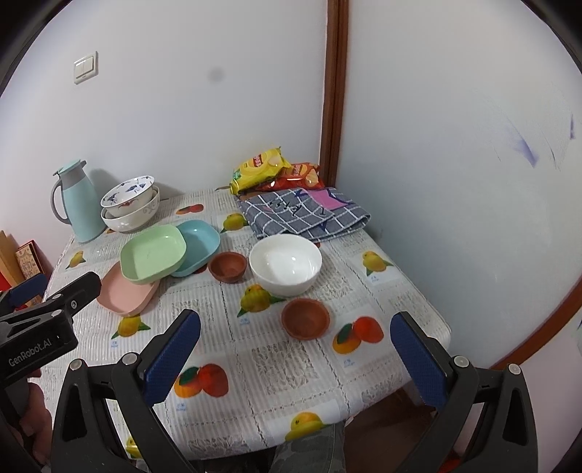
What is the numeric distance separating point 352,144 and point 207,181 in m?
0.501

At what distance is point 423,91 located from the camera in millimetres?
365

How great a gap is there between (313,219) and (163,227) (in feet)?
1.116

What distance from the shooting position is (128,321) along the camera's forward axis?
12.13 inches

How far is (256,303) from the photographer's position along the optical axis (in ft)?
1.213

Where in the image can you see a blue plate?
[200, 242]

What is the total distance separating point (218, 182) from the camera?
0.709 meters

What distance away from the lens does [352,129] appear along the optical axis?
2.125 ft

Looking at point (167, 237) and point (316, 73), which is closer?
point (167, 237)

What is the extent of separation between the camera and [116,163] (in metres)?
0.503

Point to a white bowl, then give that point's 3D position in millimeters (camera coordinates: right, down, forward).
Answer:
(286,264), at (-18, 30, 423)

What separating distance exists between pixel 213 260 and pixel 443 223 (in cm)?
50.7

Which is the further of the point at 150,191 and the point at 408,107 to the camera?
the point at 150,191

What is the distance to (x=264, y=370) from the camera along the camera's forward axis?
0.281 metres

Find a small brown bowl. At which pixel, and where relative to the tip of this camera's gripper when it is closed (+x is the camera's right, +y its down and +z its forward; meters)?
(228, 266), offset (-0.128, -0.001, 0.283)

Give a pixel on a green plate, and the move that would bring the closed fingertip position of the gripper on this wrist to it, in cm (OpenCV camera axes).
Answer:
[154, 252], offset (-29.6, -2.8, 27.2)

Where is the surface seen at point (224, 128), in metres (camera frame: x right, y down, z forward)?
(-0.222, -0.378, 0.610)

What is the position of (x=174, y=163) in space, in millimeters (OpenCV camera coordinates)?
(-386, -270, 605)

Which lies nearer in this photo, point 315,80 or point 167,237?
point 167,237

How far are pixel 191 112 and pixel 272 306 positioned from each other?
60.1 cm

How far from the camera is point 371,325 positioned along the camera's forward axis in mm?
335

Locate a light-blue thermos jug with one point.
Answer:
(78, 202)

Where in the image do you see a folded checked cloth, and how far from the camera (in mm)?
[302,215], 530 mm
